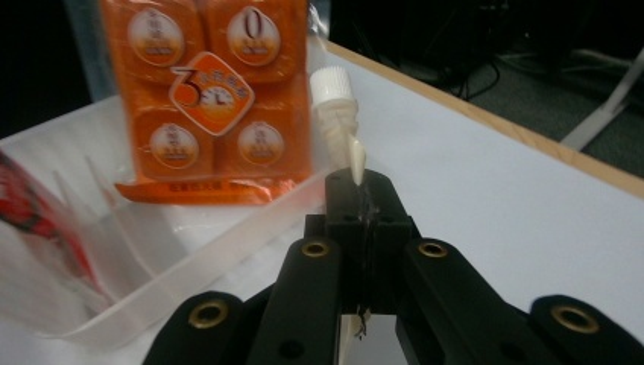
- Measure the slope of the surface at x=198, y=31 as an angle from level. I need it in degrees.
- 66 degrees
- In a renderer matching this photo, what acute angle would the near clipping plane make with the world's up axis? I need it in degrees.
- 46 degrees
